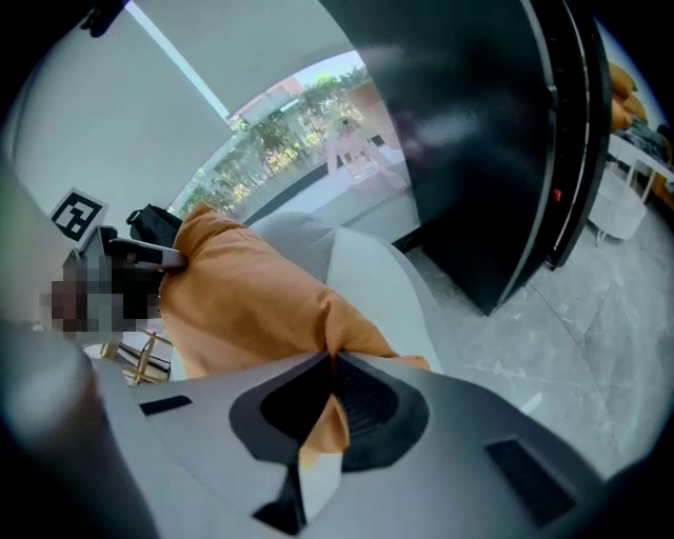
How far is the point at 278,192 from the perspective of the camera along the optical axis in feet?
2.100

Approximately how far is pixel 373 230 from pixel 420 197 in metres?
0.194

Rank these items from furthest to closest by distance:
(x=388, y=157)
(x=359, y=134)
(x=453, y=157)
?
(x=388, y=157) > (x=359, y=134) > (x=453, y=157)

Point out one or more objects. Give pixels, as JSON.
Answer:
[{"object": "cushion", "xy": [242, 295]}]

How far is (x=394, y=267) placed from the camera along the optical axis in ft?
0.819

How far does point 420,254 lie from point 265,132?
2.833 feet

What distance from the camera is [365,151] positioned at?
0.388m

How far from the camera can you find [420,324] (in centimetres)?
22.4

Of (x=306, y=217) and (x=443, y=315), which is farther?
(x=443, y=315)

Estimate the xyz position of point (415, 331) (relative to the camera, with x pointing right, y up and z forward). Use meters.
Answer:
(0.119, -0.090, 0.220)

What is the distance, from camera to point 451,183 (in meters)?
0.267

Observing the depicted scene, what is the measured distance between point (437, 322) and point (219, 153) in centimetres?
87.9

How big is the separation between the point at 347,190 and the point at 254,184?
21.66 inches

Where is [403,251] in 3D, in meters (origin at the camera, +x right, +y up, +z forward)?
(0.291, 0.090, 0.662)

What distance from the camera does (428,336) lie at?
0.217 m

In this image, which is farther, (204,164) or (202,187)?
(202,187)

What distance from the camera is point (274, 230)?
0.323 m

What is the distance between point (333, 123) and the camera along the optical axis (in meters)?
0.334
